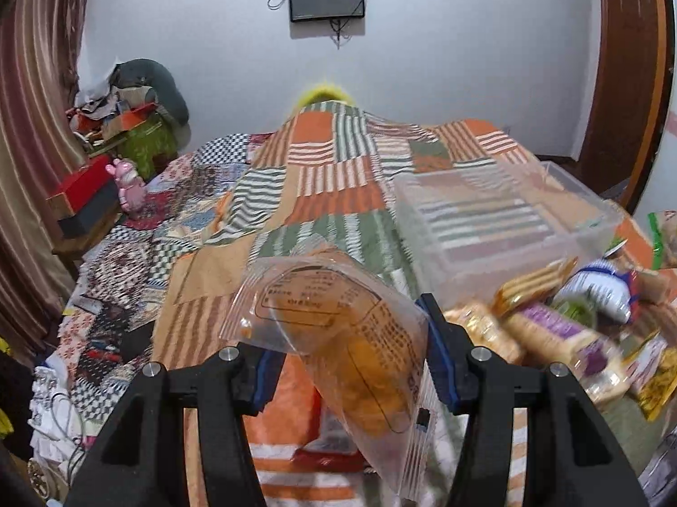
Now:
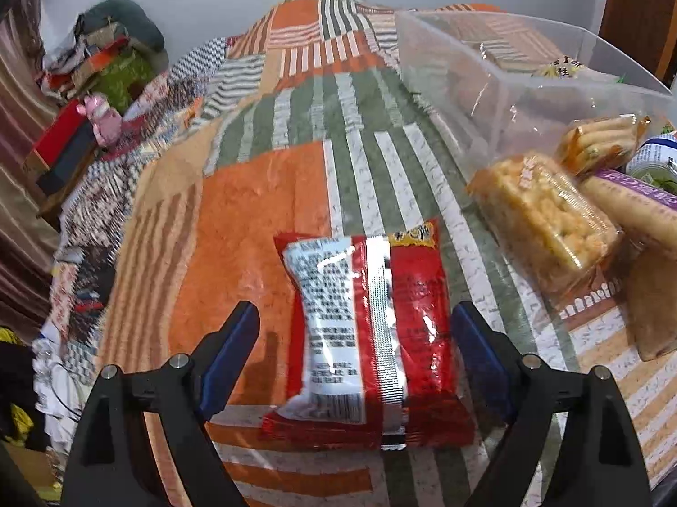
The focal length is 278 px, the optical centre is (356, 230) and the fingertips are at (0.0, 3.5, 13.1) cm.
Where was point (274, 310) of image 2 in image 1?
[300, 391]
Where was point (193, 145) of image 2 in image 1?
[230, 254]
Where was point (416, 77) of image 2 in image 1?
[405, 226]
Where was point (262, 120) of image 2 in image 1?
[289, 249]
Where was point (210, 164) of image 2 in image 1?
[247, 279]
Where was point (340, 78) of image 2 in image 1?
[349, 221]
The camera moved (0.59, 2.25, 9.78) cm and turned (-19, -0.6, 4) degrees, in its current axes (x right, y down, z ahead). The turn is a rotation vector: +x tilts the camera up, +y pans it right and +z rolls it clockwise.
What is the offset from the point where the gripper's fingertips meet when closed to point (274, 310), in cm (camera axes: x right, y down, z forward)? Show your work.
Match in image 1: (300, 391)
Lens distortion: too large to triangulate
Estimated depth ≈ 14.0 cm
Right of the camera ≈ -4.4 cm
Down from the camera ≈ 4.3 cm
From the fingertips = (right, down, depth) − fingertips = (-4.4, 4.3, 14.0) − (0.0, 3.5, 13.1) = (-4.4, 0.8, 0.9) cm
Between the fingers? maybe
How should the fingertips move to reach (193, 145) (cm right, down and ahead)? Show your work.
Match in image 1: (230, 254)
Lens distortion: too large to triangulate
Estimated depth ≈ 25.8 cm
Right of the camera ≈ -18.1 cm
Down from the camera ≈ -9.5 cm
From the fingertips = (right, down, depth) − fingertips = (-18.1, -9.5, 25.8) − (0.0, 3.5, 13.1) = (-18.1, -13.0, 12.7) cm
Between the fingers? no
